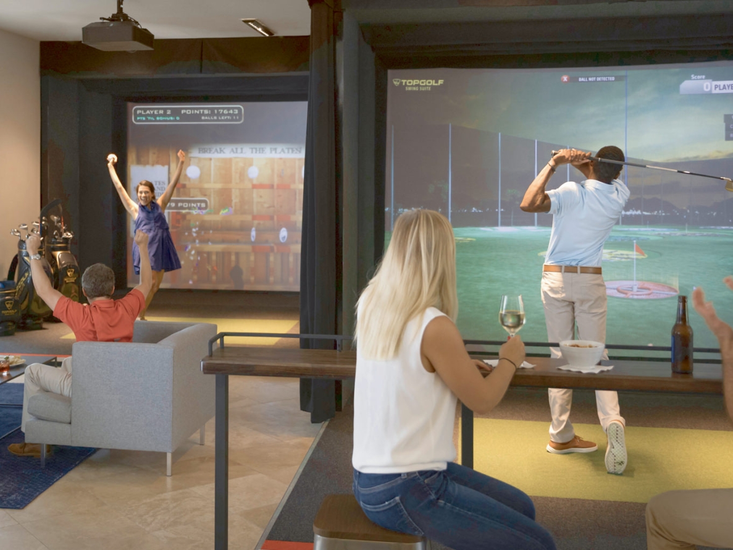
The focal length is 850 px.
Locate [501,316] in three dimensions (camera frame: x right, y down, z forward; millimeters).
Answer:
(371, 114, 2412)

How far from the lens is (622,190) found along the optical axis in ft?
14.6

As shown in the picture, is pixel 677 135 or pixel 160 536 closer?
pixel 160 536

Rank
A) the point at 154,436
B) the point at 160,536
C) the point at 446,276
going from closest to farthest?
the point at 446,276 → the point at 160,536 → the point at 154,436

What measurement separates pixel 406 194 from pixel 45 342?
372cm

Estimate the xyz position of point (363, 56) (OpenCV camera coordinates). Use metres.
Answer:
(-0.02, -1.43, 5.62)

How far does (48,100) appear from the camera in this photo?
873 cm

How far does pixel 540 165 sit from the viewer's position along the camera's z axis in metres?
6.29

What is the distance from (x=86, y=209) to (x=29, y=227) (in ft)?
3.27

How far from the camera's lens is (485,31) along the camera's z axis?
550 centimetres

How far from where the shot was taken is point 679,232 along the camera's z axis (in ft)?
20.5

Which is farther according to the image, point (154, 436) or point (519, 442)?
point (519, 442)

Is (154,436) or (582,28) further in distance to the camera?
(582,28)

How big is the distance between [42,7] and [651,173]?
5071mm

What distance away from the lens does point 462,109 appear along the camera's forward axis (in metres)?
6.21

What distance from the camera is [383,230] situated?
606 cm

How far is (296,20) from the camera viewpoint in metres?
7.66

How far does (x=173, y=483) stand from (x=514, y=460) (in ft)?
5.77

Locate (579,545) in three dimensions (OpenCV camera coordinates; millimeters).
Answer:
(813, 1039, 3378)

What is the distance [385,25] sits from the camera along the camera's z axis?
17.6 ft

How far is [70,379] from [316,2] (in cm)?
259

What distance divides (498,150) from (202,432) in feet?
9.90

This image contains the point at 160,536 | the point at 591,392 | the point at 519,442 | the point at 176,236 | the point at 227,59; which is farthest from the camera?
the point at 176,236
